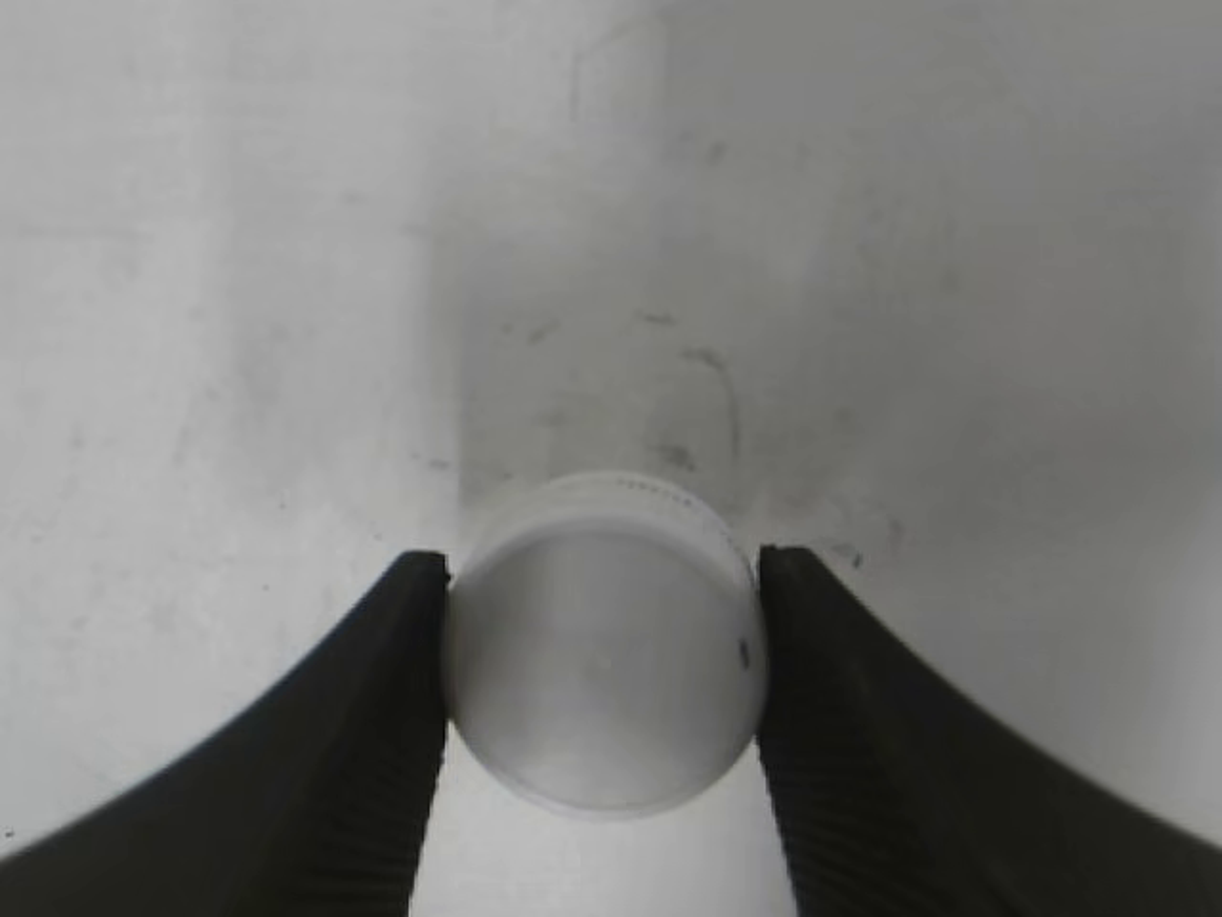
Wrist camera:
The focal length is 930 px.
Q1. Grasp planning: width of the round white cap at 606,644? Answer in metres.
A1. 0.037 m

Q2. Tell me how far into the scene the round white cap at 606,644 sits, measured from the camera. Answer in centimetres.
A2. 10.8 cm

